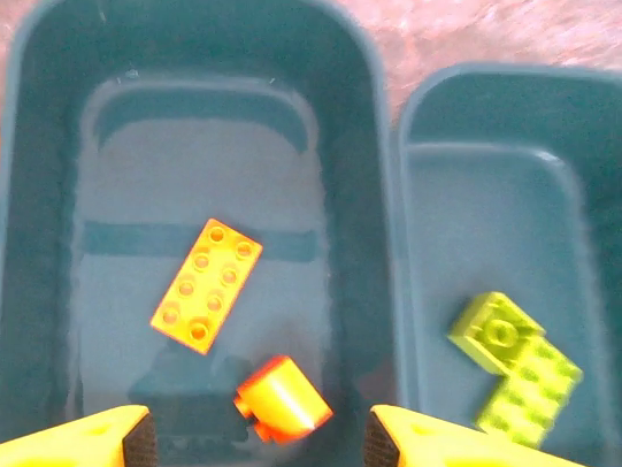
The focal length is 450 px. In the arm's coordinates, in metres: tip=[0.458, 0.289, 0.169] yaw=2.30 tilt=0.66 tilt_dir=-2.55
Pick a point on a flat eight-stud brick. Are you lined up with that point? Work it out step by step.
Flat eight-stud brick: at (208, 284)
Spot straight below the gripper: (231, 380)
Error right in the picture ≈ -0.013 m
Error up in the picture ≈ 0.049 m
Picture right, in the arm's axes = (cos(yaw), sin(yaw)) = (cos(2.30), sin(2.30)) = (-0.666, 0.746)
Picture up, in the arm's axes = (-sin(yaw), cos(yaw)) = (-0.746, -0.666)
Move = error right × picture right + error up × picture up = -0.013 × (-0.666, 0.746) + 0.049 × (-0.746, -0.666) = (-0.028, -0.042) m
New position = tip + move = (0.458, 0.289) + (-0.028, -0.042) = (0.430, 0.247) m
Distance to move = √((-0.028)² + (-0.042)²) = 0.050 m
Lined up (within 0.02 m)? 0.050 ≥ 0.02, so no
